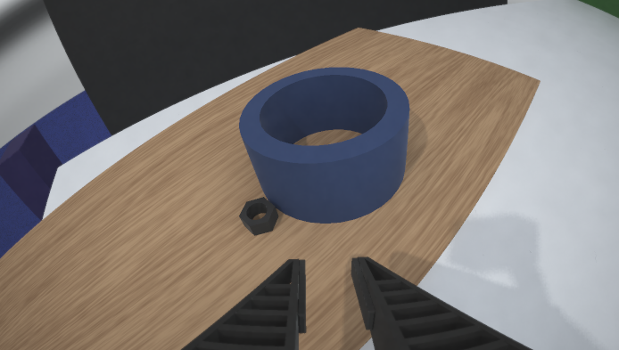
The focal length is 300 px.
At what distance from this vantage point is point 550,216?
14.1 cm

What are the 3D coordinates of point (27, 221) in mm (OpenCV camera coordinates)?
(-2212, 384, 1543)

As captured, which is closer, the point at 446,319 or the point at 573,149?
the point at 446,319

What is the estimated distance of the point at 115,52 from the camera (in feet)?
1.516

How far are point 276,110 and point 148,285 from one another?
14.1 centimetres

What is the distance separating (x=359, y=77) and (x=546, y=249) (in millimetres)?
160

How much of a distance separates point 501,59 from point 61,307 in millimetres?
496

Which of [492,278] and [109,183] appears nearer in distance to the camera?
[492,278]

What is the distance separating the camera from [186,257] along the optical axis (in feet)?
0.541

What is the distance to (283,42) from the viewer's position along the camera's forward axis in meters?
0.626

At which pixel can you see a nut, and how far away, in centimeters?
[258,209], 17.9 centimeters

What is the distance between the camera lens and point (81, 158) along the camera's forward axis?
283 millimetres

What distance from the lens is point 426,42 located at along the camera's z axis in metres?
0.340

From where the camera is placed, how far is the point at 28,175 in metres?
0.989

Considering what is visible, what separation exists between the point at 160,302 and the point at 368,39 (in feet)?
1.216

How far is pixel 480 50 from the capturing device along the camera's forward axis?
0.310m

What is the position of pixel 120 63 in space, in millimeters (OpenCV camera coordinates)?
(-380, -222, 480)
